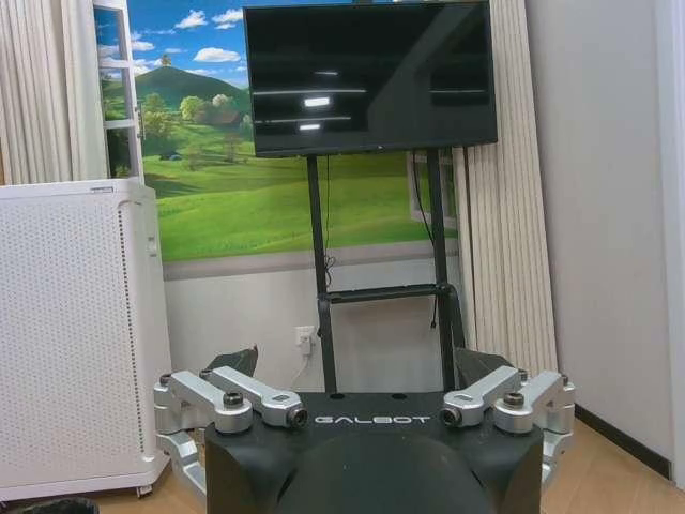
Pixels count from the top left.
Along the camera's viewing axis, pixel (587,382) is 1.62 m out.
The distance from the camera to pixel (644,117) comes out to 1.24 m.
Pixel (480,223) has a depth from the camera of 1.75 m.
Seen from the camera, pixel (675,353) lies at a depth of 1.18 m.
Pixel (605,432) has a depth from the camera of 1.52 m.
Measured point to point, pixel (219,289) and pixel (605,432) are 1.61 m apart.
In the real scene, pixel (587,382) and pixel (644,117) are separated by 0.98 m, point to point.
From the viewpoint of this photo, pixel (258,242) is 1.84 m away.
